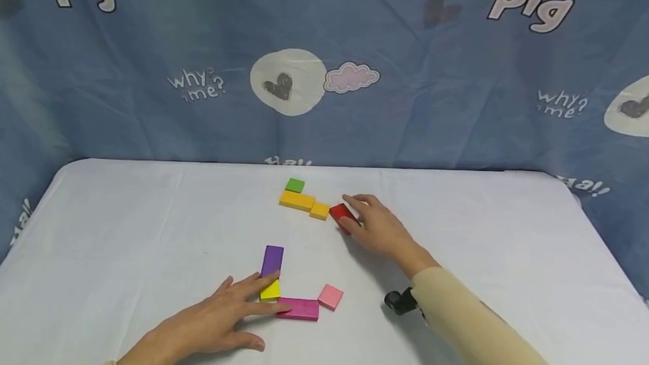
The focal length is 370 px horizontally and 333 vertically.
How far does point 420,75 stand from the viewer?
2.037 ft

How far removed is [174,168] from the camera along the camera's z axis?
2.280 ft

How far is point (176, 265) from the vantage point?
22.11 inches

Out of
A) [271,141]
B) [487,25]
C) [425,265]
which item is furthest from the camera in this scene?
[271,141]

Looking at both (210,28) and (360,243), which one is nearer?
(210,28)

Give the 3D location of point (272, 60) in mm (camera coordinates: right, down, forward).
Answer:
(-77, -202, 539)

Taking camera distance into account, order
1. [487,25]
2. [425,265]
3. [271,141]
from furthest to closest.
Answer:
[271,141]
[487,25]
[425,265]

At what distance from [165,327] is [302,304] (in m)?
0.194

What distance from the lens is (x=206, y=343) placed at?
43.5 cm

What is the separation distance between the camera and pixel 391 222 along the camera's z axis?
570mm

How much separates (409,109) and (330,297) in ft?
1.260

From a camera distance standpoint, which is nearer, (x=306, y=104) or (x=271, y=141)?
(x=306, y=104)

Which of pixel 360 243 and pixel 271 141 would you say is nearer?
pixel 360 243

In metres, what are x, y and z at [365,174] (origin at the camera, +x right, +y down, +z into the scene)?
(0.081, -0.019, 0.746)

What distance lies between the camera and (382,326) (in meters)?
0.546

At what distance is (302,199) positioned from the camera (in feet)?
2.217

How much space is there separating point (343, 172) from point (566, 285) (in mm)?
420

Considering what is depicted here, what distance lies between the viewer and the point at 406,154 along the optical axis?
0.752m

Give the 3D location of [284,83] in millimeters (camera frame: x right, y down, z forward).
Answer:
(-63, -173, 574)

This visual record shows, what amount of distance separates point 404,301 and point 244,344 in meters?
0.223

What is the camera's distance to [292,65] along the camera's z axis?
556 mm

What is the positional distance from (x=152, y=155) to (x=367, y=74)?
44.5 cm

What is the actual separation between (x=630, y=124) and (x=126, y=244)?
865mm
